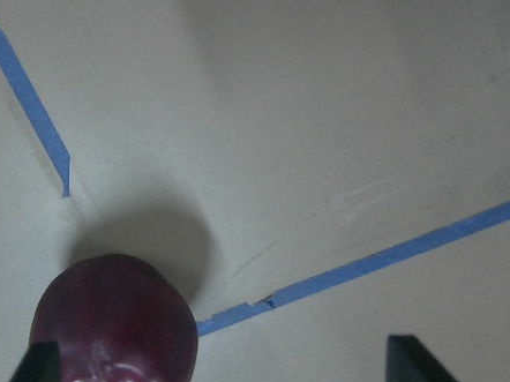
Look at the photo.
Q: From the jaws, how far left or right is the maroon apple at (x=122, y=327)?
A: Left: 1.4 inches
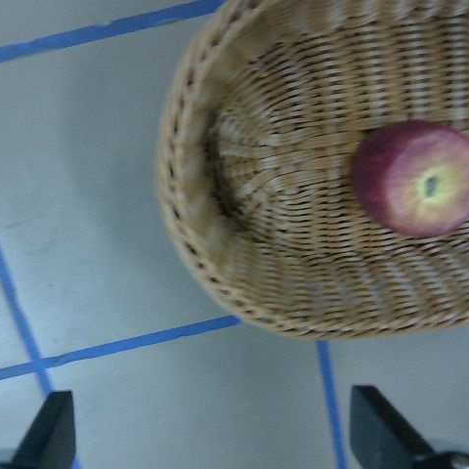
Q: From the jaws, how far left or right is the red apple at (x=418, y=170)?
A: Right: 5.2 inches
